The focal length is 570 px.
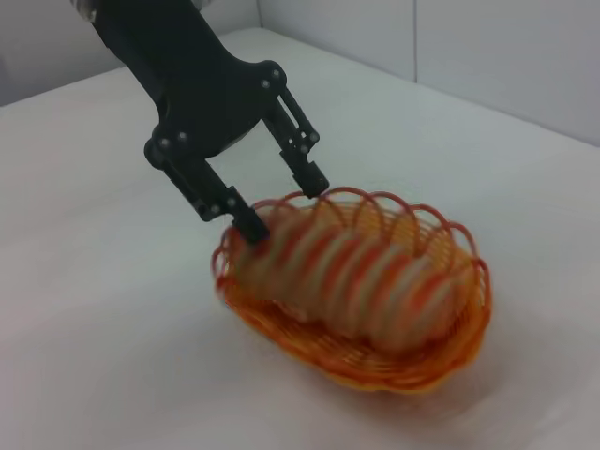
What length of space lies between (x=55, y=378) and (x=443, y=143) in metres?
0.39

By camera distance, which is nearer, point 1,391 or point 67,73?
point 1,391

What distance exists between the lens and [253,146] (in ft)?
1.96

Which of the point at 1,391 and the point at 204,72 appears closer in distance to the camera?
the point at 204,72

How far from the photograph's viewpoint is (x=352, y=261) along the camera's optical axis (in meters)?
0.32

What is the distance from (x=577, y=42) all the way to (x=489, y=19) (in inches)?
3.78

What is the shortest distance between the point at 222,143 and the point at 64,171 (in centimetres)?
39.1

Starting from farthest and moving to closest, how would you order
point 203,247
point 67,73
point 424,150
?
point 67,73, point 424,150, point 203,247

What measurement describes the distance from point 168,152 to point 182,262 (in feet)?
0.62

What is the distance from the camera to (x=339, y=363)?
0.30 metres

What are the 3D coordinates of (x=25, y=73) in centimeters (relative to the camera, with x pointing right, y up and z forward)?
(-40.8, 22.3, 83.4)

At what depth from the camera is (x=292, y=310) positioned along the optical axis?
33.9 cm

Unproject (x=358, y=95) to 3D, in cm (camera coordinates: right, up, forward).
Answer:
(6.2, 15.6, 67.3)

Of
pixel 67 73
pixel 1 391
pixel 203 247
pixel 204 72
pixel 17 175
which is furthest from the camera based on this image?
pixel 67 73

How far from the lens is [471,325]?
0.31 meters

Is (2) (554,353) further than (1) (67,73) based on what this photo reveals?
No

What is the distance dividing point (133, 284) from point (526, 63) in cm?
40.0

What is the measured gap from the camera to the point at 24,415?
344 mm

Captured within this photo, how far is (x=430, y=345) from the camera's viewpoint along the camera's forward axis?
309 millimetres

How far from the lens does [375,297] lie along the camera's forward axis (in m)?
0.31

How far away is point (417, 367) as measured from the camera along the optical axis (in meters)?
0.30

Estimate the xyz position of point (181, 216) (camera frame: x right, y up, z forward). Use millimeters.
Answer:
(-111, 9, 505)

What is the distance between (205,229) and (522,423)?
0.29 meters
